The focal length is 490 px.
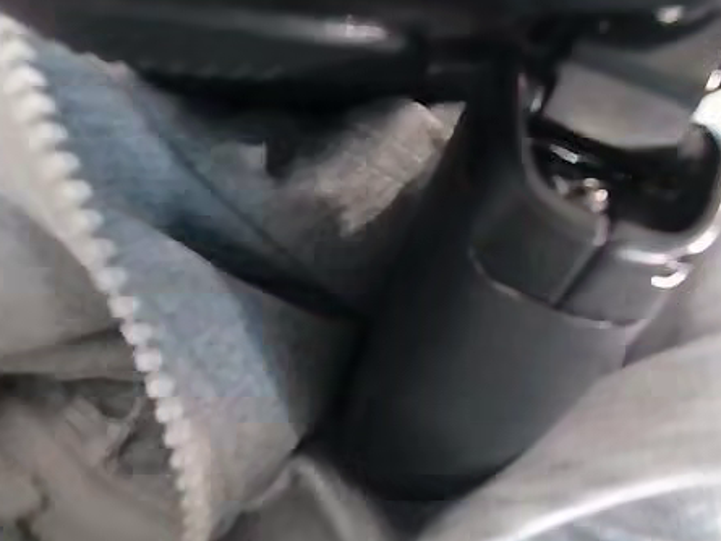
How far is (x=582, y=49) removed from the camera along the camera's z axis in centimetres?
5.1

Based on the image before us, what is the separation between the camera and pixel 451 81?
65 mm

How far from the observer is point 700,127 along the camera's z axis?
0.06 m

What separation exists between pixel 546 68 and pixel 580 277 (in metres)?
0.02

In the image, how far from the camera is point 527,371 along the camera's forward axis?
6.4 centimetres

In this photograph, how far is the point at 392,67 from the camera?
0.199 ft

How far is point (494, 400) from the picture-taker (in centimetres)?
6.4

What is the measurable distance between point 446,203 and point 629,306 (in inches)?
1.03

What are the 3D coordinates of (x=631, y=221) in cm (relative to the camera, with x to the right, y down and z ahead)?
(3.2, -0.6, 5.6)

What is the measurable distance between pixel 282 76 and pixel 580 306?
0.156 ft

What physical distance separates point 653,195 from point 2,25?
3.33 inches

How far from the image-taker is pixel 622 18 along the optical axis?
0.05 m

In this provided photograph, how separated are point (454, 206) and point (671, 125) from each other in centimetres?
2.6

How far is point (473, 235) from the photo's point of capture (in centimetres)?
6.0

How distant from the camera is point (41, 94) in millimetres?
69

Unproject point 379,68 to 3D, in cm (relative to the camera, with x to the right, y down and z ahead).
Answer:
(0.2, -2.5, 6.1)

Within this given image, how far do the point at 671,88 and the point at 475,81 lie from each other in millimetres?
22

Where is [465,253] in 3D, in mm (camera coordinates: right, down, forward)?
(13, -2, 61)
